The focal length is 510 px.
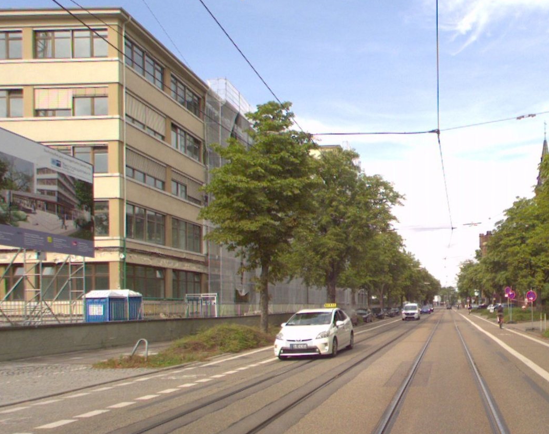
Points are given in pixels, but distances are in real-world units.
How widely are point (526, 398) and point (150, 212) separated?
126 ft

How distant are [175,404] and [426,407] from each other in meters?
4.09

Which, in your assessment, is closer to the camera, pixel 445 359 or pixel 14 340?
pixel 445 359

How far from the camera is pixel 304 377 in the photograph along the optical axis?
11.0m

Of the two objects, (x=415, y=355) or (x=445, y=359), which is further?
(x=415, y=355)

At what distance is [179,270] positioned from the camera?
45.9 m

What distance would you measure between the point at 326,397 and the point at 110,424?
3024 mm

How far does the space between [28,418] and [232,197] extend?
51.2 feet

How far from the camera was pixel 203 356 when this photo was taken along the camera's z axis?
18019 millimetres

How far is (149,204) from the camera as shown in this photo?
42.5 metres

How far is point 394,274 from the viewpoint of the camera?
69078 mm

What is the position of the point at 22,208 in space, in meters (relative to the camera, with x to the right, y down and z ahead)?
(-7.45, -0.05, 19.47)

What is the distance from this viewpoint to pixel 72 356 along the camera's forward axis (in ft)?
61.3

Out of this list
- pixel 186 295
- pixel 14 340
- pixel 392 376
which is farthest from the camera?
pixel 186 295

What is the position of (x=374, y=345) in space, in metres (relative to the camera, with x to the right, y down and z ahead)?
(3.83, 4.87, 19.42)

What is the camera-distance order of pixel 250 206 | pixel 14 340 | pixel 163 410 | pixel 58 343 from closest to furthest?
1. pixel 163 410
2. pixel 14 340
3. pixel 58 343
4. pixel 250 206

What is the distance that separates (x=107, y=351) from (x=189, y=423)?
1393cm

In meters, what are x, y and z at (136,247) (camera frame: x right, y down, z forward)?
(-8.98, 2.35, 40.51)

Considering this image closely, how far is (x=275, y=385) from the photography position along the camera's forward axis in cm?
997

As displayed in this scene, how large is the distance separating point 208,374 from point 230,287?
3767cm

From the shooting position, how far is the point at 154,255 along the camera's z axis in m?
42.8

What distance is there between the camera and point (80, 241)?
21.6m

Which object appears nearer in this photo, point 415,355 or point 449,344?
point 415,355
